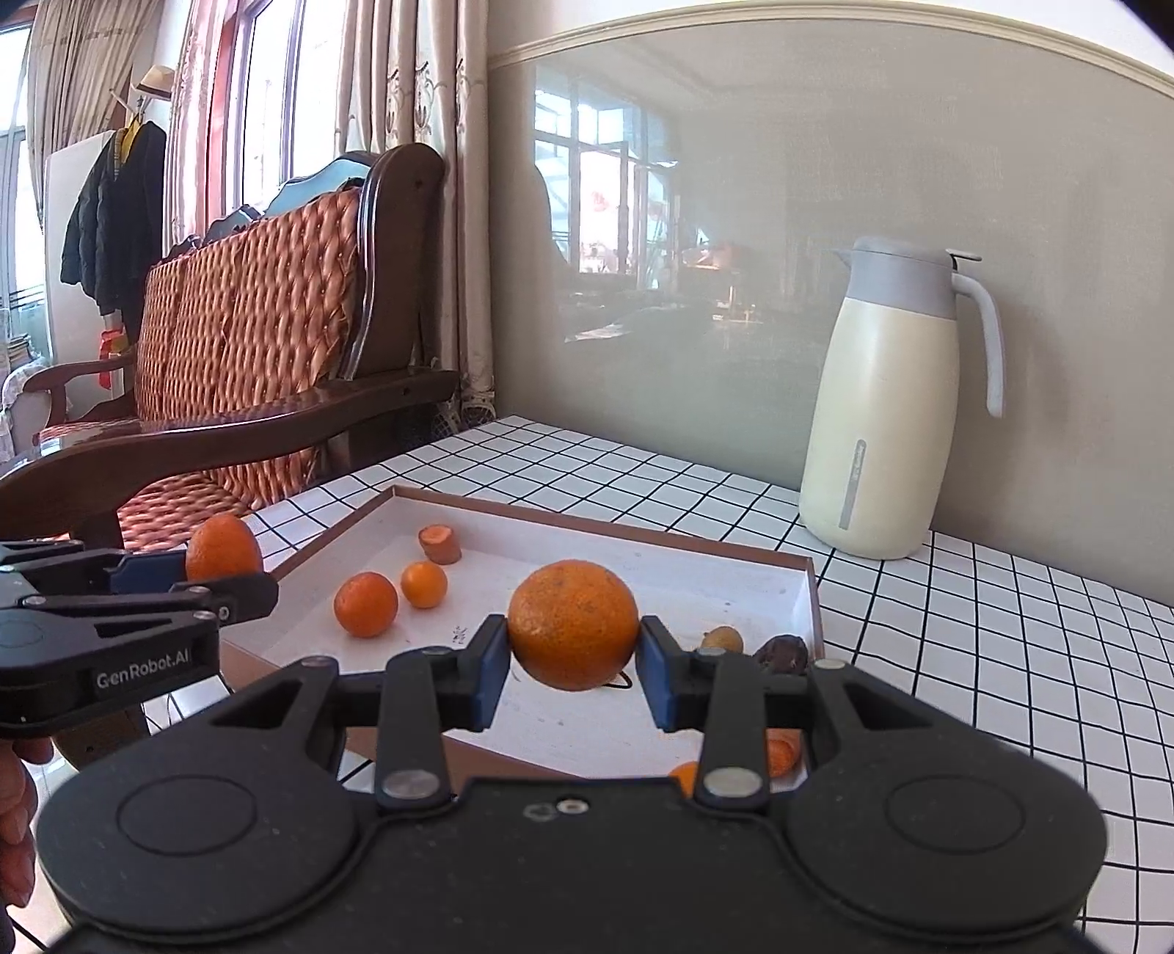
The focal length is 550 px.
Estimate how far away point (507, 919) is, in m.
0.04
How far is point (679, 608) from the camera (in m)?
0.37
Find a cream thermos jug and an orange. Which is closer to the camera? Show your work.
Cream thermos jug: pixel (886, 405), depth ≈ 38.8 cm
Orange: pixel (572, 617), depth ≈ 13.3 cm
Compare the depths: 13.3 < 38.8
Closer: orange
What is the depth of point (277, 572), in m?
0.33
